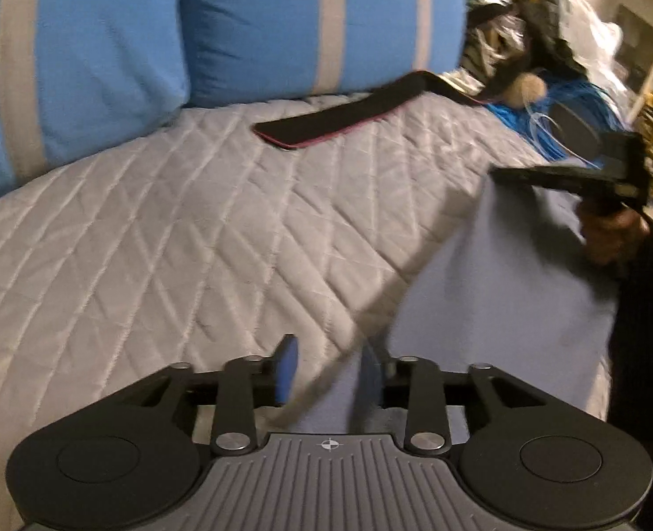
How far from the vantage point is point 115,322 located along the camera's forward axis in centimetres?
18.5

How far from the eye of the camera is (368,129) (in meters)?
0.419

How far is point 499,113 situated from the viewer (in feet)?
1.956

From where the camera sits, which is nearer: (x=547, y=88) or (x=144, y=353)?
(x=144, y=353)

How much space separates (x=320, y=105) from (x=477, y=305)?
1.138 ft

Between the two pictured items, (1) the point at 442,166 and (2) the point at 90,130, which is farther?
(1) the point at 442,166

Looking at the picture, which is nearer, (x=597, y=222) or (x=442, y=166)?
(x=597, y=222)

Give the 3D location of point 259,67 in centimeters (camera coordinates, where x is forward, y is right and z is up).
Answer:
(35.2, -8.4, 24.8)

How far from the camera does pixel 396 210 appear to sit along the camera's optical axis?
0.324 meters

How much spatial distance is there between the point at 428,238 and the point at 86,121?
0.367 meters

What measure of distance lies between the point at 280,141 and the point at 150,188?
0.150m

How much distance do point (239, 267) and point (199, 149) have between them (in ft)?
0.512

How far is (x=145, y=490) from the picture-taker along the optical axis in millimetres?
39

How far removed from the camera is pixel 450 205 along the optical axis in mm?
353

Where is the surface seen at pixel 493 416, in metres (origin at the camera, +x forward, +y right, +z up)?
(0.063, 0.038, -0.035)

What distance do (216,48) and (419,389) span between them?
0.396 metres

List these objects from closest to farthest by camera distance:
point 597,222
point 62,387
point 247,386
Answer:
point 247,386, point 62,387, point 597,222

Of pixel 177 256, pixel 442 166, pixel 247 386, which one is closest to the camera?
pixel 247 386

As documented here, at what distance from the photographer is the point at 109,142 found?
0.281 m

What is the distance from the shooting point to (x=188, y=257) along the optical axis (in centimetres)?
22.5

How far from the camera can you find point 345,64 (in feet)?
1.382

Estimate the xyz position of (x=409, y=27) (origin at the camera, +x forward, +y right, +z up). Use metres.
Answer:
(0.446, 0.143, 0.410)

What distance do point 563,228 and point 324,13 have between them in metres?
0.428
